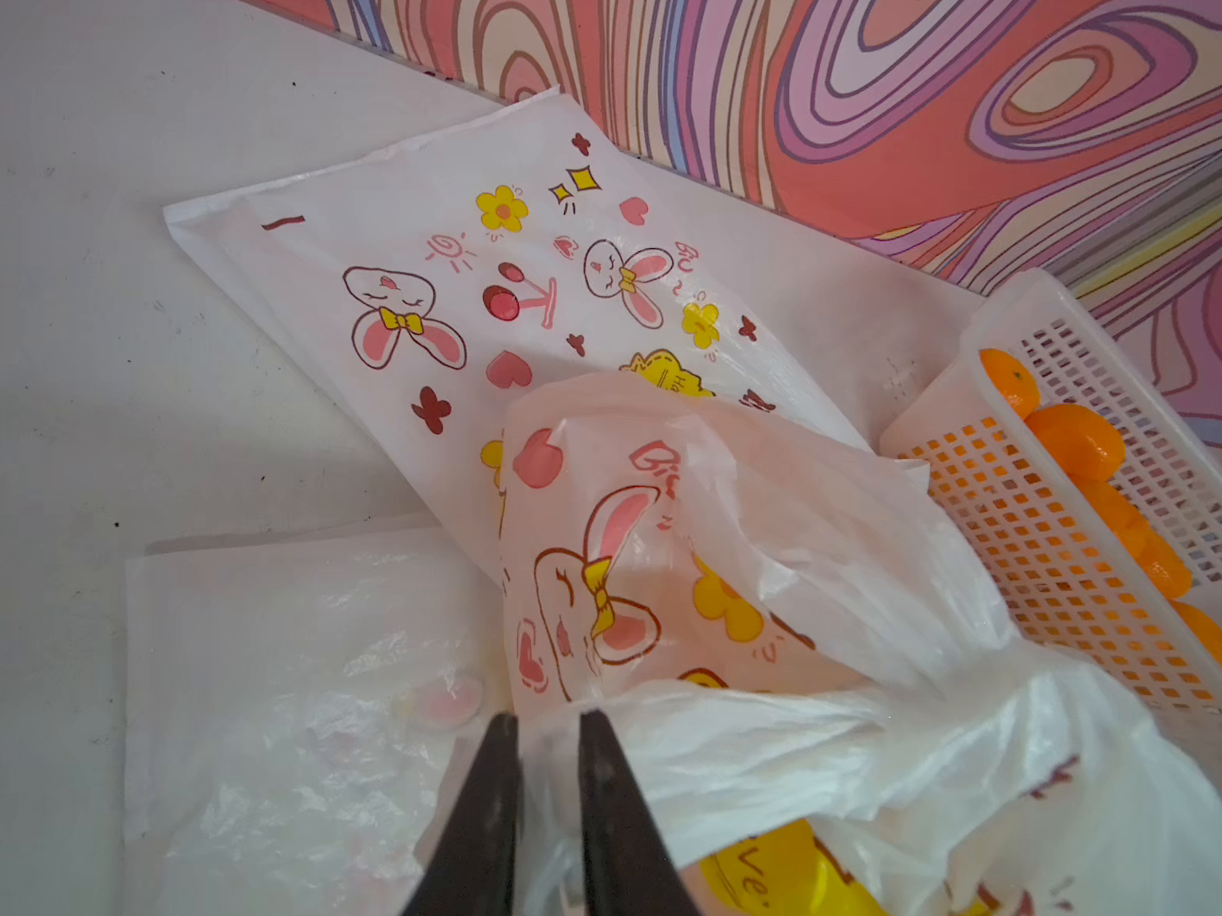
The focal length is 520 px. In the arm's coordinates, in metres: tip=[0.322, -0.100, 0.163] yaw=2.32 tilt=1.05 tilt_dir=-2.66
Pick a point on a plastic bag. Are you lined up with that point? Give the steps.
Plastic bag: at (317, 667)
Spot straight below the gripper: (546, 746)
Offset right in the image ≈ -0.036 m
Offset up in the image ≈ 0.032 m
Image right, in the arm's axes = (cos(yaw), sin(yaw)) = (cos(2.32), sin(2.32)) = (-0.681, 0.732)
Image up, in the arm's axes = (-sin(yaw), cos(yaw)) = (-0.732, -0.681)
Move = offset right * image right + offset up * image up = -0.036 * (-0.681, 0.732) + 0.032 * (-0.732, -0.681) = (0.001, -0.048) m
Goal = tip + move = (0.322, -0.100) + (0.001, -0.048) = (0.323, -0.148) m
Distance to move = sqrt(0.001^2 + (-0.048)^2) = 0.048 m
Lined up (within 0.02 m)? 0.048 >= 0.02, so no
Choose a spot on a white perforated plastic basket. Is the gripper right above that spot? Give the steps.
White perforated plastic basket: at (1081, 596)
Spot straight below the gripper: (546, 746)
Offset right in the image ≈ 0.422 m
Offset up in the image ≈ 0.090 m
Image right, in the arm's axes = (cos(yaw), sin(yaw)) = (cos(2.32), sin(2.32)) = (-0.681, 0.732)
Image up, in the arm's axes = (-sin(yaw), cos(yaw)) = (-0.732, -0.681)
Move = offset right * image right + offset up * image up = 0.422 * (-0.681, 0.732) + 0.090 * (-0.732, -0.681) = (-0.353, 0.248) m
Goal = tip + move = (0.322, -0.100) + (-0.353, 0.248) = (-0.031, 0.148) m
Distance to move = sqrt((-0.353)^2 + 0.248^2) = 0.431 m
Lined up (within 0.02 m)? 0.431 >= 0.02, so no
